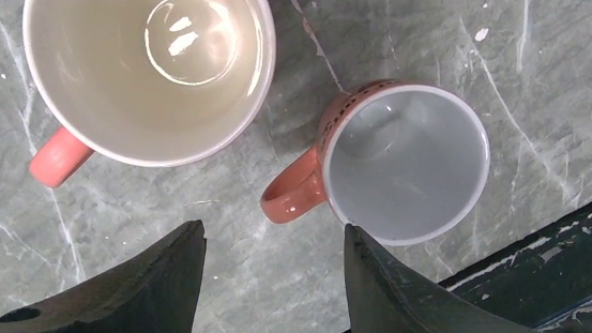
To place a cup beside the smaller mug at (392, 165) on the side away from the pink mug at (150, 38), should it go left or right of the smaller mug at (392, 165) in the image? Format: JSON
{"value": "right"}

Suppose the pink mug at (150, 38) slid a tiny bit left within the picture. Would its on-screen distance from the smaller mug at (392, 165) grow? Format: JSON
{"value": "yes"}

